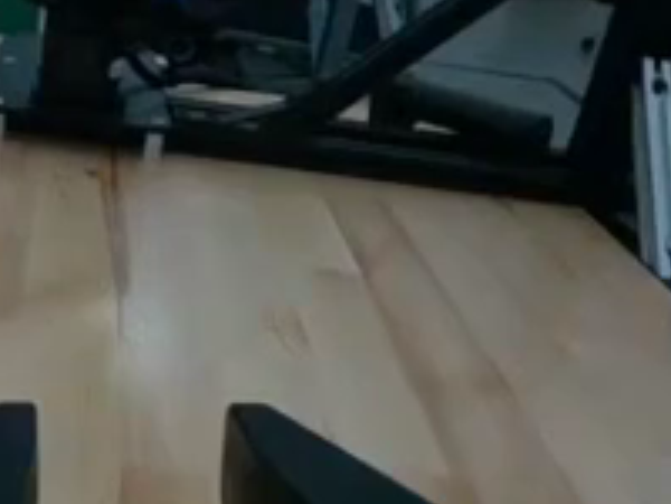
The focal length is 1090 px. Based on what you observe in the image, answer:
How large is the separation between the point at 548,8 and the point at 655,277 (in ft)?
0.69

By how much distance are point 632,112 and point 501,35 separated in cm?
11.0

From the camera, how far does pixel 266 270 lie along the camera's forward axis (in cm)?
61.1

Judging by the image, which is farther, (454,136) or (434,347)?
(454,136)

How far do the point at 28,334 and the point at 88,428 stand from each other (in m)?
0.08

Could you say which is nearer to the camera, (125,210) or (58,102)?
(125,210)

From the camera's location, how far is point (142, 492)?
39.7 cm

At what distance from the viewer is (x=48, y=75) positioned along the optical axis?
0.71 meters

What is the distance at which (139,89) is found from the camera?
0.75 metres

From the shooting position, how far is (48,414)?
16.78 inches

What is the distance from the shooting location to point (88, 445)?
415mm

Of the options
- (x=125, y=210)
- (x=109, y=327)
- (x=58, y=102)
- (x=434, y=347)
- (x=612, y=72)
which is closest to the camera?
(x=109, y=327)

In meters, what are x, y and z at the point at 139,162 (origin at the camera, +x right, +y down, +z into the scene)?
(-0.131, -0.060, 0.720)

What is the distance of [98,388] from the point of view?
455 millimetres

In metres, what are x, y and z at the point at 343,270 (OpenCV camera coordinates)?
(0.002, 0.011, 0.637)

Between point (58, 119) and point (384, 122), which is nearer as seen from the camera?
point (58, 119)

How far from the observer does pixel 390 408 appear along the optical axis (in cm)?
50.3

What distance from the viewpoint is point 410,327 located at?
586 millimetres

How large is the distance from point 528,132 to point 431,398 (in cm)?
36.4

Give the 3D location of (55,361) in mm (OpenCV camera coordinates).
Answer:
(-122, 48, 463)

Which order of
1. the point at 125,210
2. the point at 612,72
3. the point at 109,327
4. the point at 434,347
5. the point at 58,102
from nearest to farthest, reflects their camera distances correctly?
the point at 109,327
the point at 434,347
the point at 125,210
the point at 58,102
the point at 612,72

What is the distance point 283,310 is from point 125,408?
0.14 meters

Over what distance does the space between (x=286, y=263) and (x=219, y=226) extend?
5.5cm
